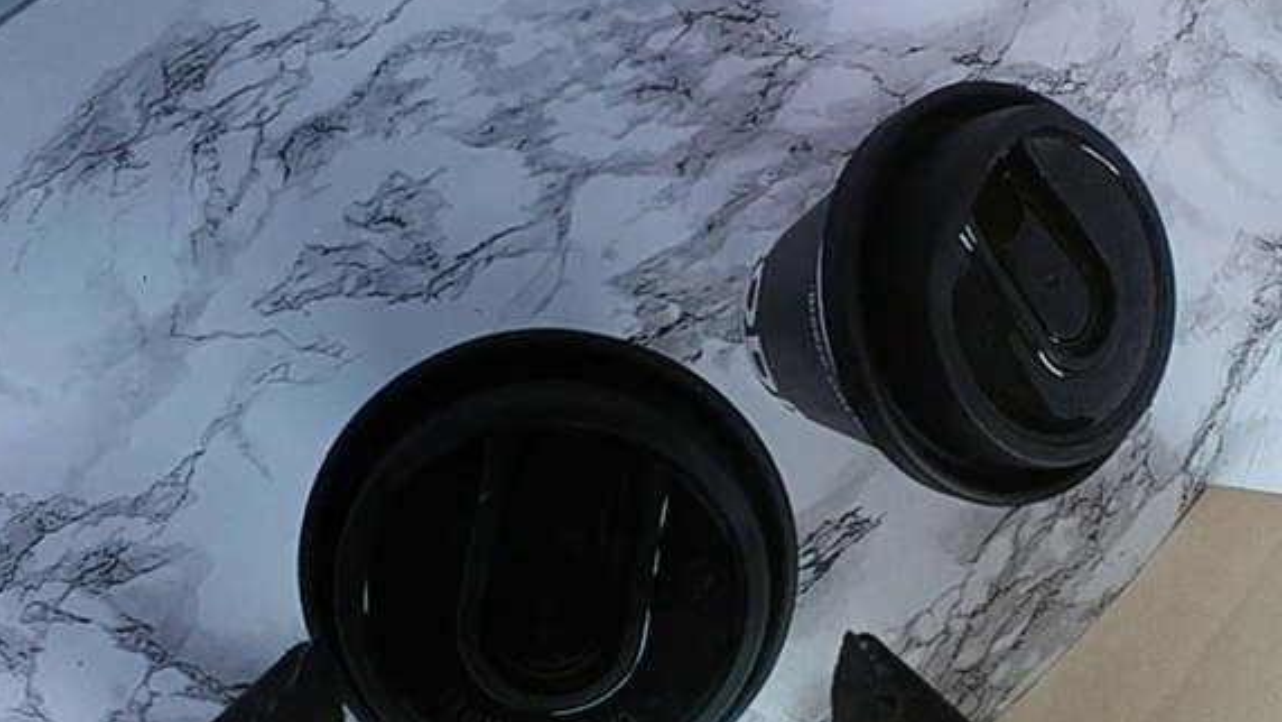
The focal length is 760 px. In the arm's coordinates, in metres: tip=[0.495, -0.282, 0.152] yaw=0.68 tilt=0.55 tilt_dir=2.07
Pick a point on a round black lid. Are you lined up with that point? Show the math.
Round black lid: pixel (547, 539)
Spot straight below the gripper: (573, 636)
Offset right in the picture ≈ -0.005 m
Offset up in the picture ≈ 0.017 m
Picture right, in the arm's axes = (cos(yaw), sin(yaw)) = (cos(0.68), sin(0.68)) = (0.778, 0.629)
Picture up, in the arm's axes = (-sin(yaw), cos(yaw)) = (-0.629, 0.778)
Move = offset right × picture right + offset up × picture up = -0.005 × (0.778, 0.629) + 0.017 × (-0.629, 0.778) = (-0.015, 0.010) m
Target = tip + move = (0.495, -0.282) + (-0.015, 0.010) = (0.480, -0.272) m
Length of the move = √((-0.015)² + 0.010²) = 0.018 m
Lined up (within 0.02 m)? 0.018 < 0.02, so yes
